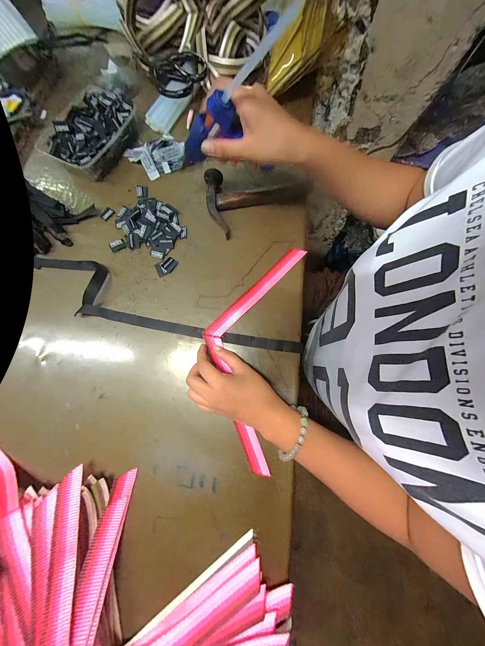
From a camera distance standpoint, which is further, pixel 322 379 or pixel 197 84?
pixel 197 84

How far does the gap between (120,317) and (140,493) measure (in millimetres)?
248

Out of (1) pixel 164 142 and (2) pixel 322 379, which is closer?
(2) pixel 322 379

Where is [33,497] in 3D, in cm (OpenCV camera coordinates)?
(-25.5, 21.2, 25.0)

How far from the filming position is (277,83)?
395 mm

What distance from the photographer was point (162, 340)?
0.32 metres

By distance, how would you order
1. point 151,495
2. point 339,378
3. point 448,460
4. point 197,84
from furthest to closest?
point 197,84 > point 151,495 > point 339,378 > point 448,460

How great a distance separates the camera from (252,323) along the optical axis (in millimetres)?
323

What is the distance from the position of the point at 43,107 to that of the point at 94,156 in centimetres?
23.3

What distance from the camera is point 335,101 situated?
16.50 inches

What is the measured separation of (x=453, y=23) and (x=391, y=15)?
8.9 cm

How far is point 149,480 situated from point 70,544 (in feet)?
0.31

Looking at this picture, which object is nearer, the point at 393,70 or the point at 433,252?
the point at 433,252

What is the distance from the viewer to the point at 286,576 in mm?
250

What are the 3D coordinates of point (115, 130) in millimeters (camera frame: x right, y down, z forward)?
(-231, -350, 373)

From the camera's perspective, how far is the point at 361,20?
1.001ft

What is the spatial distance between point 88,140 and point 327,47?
43.9cm

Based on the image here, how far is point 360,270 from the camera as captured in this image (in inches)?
8.88

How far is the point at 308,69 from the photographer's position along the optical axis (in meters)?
0.37

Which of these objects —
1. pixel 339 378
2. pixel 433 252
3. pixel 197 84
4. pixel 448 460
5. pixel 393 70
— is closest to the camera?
pixel 448 460

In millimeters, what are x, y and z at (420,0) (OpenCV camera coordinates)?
(240, -437, 278)

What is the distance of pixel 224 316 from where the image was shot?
0.32 metres

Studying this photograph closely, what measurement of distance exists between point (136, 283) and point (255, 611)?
45.0cm
